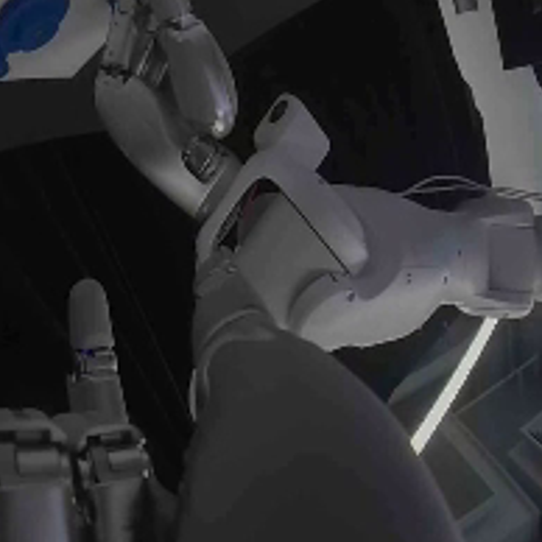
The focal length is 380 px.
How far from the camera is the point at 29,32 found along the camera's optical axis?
227 mm

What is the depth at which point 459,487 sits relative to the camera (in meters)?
2.112

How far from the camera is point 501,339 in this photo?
2881 millimetres

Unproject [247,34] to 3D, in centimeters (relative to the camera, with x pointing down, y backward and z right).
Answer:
(-36.6, -69.5, -3.0)

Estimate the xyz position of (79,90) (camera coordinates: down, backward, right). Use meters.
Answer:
(-0.203, -0.442, -0.238)

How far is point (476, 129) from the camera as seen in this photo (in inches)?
69.16

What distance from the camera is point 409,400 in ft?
8.968

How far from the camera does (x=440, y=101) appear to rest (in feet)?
5.347

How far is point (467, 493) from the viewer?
2.060 meters

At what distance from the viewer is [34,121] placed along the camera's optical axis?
0.416m

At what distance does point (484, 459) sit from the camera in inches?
88.39

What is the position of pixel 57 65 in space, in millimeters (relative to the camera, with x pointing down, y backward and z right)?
(-184, -337, -208)
